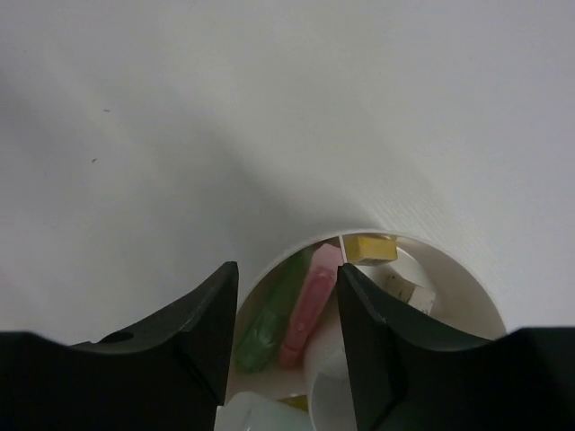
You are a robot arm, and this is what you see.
The real-world distance between the spot at pixel [150, 337] and the spot at pixel [186, 216] is approximately 202 millimeters.
The spot at pixel [104, 176] sits 267 millimeters from the camera.
The spot at pixel [104, 176] lies at a distance from the spot at pixel [300, 242] of about 157 millimeters.
Relative to the camera, the spot at pixel [186, 216] sits at a depth of 266 millimeters.
Along the camera's viewing axis, the spot at pixel [300, 242] is 253 millimeters out.
